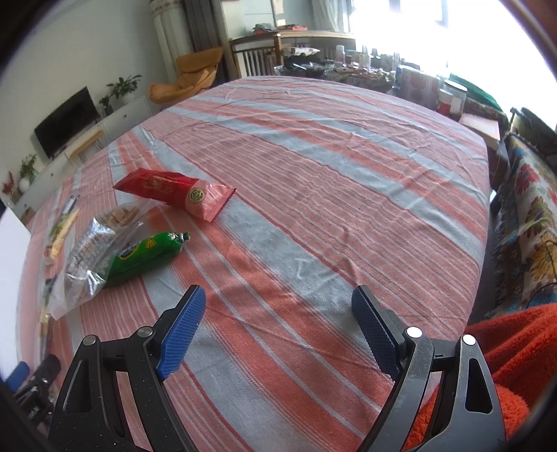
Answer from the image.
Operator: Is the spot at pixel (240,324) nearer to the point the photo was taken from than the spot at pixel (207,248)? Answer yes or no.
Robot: Yes
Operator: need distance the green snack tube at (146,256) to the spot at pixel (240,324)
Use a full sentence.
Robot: The green snack tube at (146,256) and the spot at pixel (240,324) are 8.3 cm apart.
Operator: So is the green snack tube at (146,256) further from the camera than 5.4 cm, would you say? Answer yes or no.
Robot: Yes
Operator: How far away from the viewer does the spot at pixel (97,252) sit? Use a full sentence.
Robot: The photo places the spot at pixel (97,252) at a depth of 11.2 cm.
